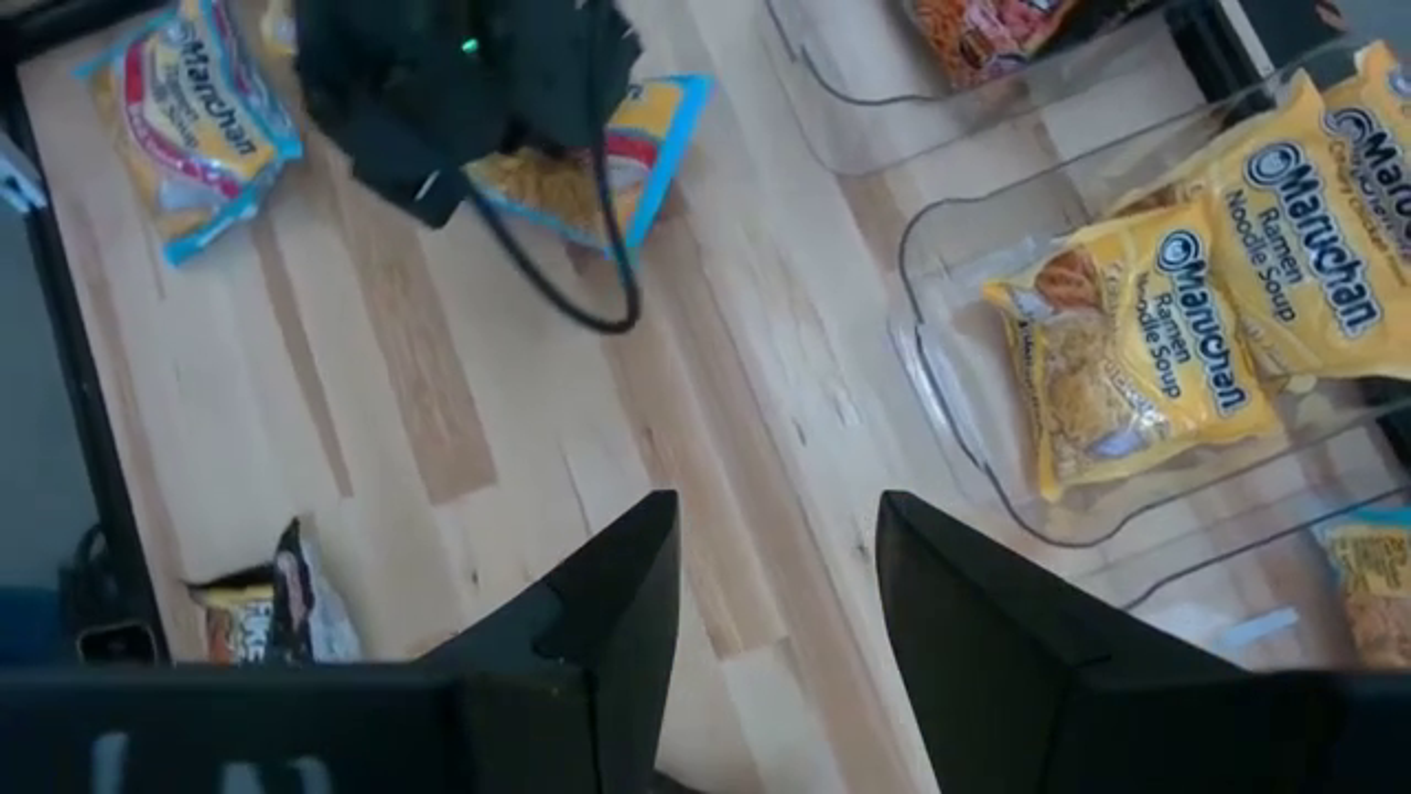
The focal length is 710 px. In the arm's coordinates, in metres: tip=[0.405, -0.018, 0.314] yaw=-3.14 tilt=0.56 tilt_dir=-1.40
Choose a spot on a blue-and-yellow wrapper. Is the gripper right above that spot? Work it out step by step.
Blue-and-yellow wrapper: at (536, 186)
Spot straight below the gripper: (785, 536)
Error right in the image ≈ -0.142 m
Error up in the image ≈ 0.198 m
Image right, in the arm's axes = (cos(yaw), sin(yaw)) = (cos(-3.14), sin(-3.14)) = (-1.000, -0.002)
Image up, in the arm's axes = (-sin(yaw), cos(yaw)) = (0.002, -1.000)
Move = error right × image right + error up × image up = -0.142 × (-1.000, -0.002) + 0.198 × (0.002, -1.000) = (0.142, -0.198) m
Target = tip + move = (0.405, -0.018) + (0.142, -0.198) = (0.547, -0.216) m
Length of the move = √(0.142² + (-0.198)²) = 0.244 m
Lined up (within 0.02 m)? 0.244 ≥ 0.02, so no
